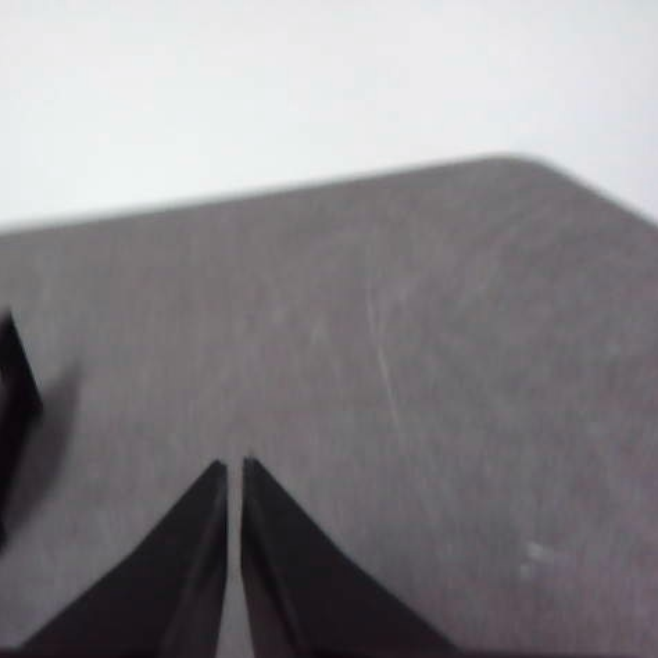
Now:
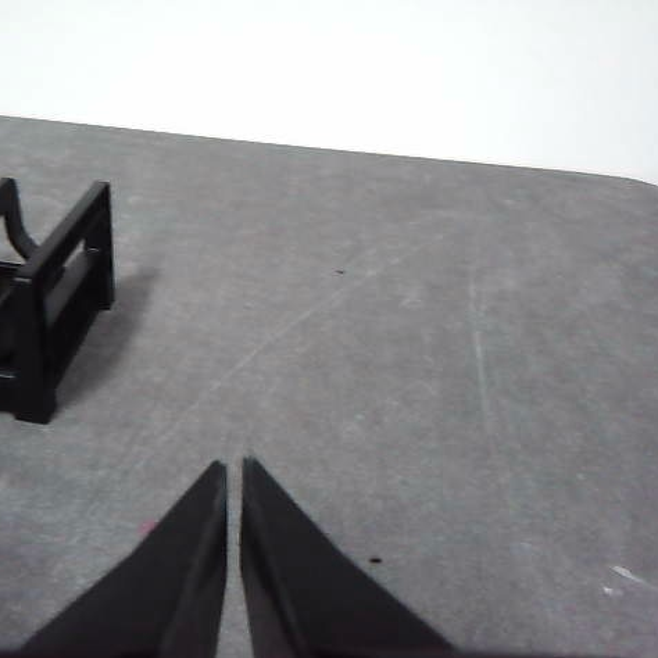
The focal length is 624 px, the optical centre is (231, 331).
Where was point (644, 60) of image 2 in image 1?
[479, 55]
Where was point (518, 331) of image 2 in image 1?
[416, 339]
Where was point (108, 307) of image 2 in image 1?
[39, 417]
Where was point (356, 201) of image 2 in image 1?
[254, 247]
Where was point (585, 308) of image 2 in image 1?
[471, 302]
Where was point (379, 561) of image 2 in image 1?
hidden
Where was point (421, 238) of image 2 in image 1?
[318, 268]
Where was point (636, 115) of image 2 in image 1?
[486, 105]
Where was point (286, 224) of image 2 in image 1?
[193, 286]
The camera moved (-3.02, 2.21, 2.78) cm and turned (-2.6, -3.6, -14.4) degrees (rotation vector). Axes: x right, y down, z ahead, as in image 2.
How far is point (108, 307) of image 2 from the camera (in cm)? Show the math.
In image 1: (39, 417)
Lens distortion: small
Corrected for the turn = (39, 417) rotated by (2.6, 3.6, 14.4) degrees = (70, 343)
Shift in x = 70 - 108 = -38 px
Pixels from centre = 70 - 231 = -161 px
Depth = (focal length · move right - pixels from centre · move ahead) / shift = (624 · (-3.02) - (-161) · 2.78) / (-38) = (-1884.48 - (-447.58)) / (-38) = -1436.9 / (-38) = 37.8 cm
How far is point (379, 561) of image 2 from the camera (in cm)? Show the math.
In image 1: hidden, so can't triangulate
Depth ≈ 25.0 cm
